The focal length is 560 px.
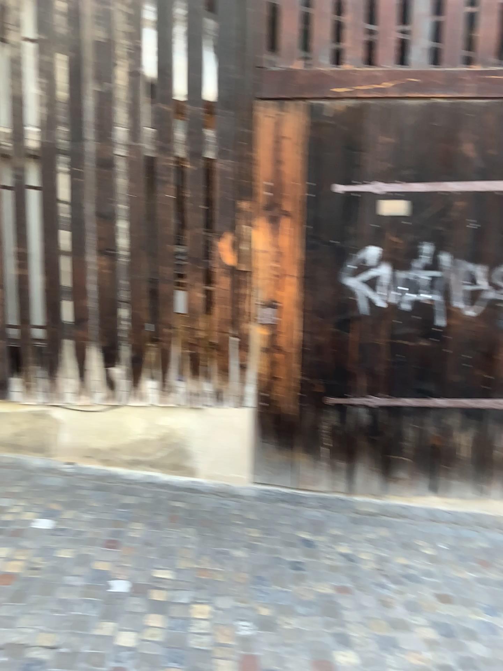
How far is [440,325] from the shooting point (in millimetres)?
3633

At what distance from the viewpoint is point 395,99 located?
343cm

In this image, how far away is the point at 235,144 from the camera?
3.54 m

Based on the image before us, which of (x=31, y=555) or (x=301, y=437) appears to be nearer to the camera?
(x=31, y=555)

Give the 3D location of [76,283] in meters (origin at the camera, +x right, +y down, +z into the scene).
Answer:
(-1.17, -0.33, 3.68)

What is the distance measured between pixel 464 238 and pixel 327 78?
4.29 feet

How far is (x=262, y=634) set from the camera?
2.37 meters

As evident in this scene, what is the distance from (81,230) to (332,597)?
8.65ft

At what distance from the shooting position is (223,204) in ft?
11.8

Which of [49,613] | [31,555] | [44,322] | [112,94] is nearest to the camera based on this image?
[49,613]

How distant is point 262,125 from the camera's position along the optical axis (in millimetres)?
3496

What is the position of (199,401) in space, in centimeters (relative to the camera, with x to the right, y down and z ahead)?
(-36, 46, 376)

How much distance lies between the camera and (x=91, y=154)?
3.57 metres

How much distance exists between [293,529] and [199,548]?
62 cm

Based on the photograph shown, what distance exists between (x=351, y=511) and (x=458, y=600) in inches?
38.5

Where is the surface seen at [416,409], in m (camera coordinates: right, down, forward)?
(1.09, 0.50, 3.72)

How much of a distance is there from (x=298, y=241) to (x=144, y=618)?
2.31 m

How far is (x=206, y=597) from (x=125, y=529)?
721 millimetres

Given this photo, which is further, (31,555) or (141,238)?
(141,238)

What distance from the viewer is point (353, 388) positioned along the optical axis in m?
3.72

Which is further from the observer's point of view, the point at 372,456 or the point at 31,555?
the point at 372,456

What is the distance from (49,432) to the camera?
3.81 metres

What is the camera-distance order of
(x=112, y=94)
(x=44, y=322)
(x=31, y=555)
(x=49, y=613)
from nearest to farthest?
(x=49, y=613), (x=31, y=555), (x=112, y=94), (x=44, y=322)
